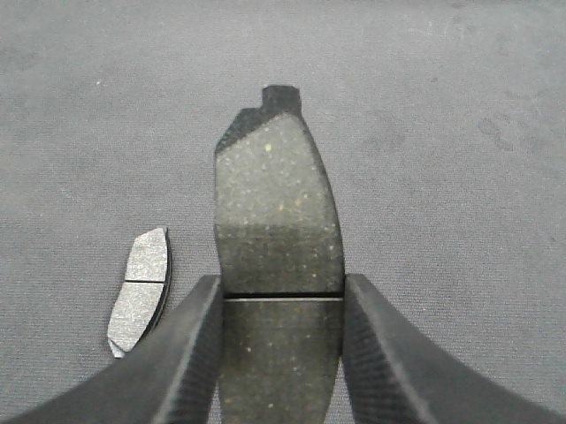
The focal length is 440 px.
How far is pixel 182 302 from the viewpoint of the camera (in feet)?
0.31

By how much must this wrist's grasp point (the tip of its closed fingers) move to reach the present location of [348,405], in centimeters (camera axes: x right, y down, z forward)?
(4.6, 11.4, 18.2)

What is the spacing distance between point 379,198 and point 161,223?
0.649ft

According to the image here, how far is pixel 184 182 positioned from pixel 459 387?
0.37m

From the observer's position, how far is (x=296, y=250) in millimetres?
117

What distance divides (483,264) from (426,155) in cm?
12.0

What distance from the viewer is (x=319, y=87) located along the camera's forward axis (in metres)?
0.49

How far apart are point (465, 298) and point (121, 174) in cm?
32.4

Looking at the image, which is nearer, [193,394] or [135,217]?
[193,394]

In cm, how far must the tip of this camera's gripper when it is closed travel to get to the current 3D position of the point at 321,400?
3.1

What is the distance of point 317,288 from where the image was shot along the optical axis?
11.7 centimetres

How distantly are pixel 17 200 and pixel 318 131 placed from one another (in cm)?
29.4

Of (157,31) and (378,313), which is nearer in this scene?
(378,313)

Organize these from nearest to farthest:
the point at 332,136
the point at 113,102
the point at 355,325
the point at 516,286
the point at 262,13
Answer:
the point at 355,325 < the point at 516,286 < the point at 332,136 < the point at 113,102 < the point at 262,13

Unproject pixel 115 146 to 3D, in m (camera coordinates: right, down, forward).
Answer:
(-0.168, -0.052, 0.442)

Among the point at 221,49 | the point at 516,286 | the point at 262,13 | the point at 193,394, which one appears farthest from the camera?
the point at 262,13

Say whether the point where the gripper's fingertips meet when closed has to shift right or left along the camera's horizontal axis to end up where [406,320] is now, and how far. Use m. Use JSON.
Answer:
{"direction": "right", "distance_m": 0.025}

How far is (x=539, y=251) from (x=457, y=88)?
0.20 m

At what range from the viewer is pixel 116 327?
0.32 metres

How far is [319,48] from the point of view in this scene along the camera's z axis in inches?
20.69

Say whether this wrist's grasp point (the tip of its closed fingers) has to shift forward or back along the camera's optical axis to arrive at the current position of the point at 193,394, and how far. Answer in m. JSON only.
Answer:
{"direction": "back", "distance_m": 0.037}

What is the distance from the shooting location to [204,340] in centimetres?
9.4

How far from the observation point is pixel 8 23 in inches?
22.40

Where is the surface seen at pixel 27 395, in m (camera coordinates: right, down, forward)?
(-0.180, 0.140, 0.311)

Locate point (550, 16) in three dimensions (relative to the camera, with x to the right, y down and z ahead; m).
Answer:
(0.339, -0.230, 0.554)

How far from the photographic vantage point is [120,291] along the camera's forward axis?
0.34 meters

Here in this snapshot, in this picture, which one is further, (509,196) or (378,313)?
(509,196)
